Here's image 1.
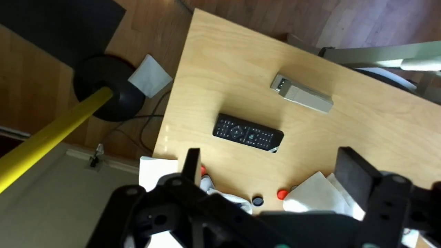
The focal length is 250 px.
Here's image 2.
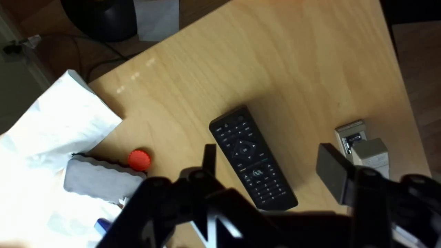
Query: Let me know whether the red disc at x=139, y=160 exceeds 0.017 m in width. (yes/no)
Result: yes
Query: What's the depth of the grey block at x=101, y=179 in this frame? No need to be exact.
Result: 0.35 m
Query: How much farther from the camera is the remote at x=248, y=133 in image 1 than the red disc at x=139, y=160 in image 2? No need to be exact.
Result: 0.21 m
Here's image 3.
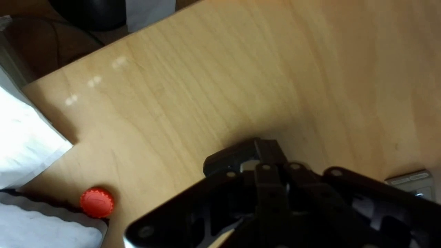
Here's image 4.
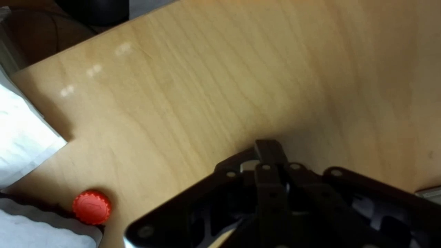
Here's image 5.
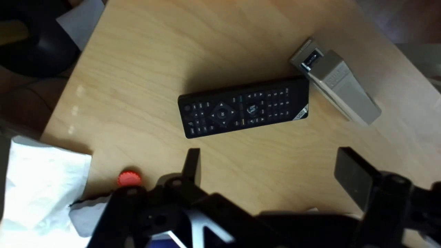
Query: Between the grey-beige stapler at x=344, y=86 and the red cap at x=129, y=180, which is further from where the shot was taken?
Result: the red cap
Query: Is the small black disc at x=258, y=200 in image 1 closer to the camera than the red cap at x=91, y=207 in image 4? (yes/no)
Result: no
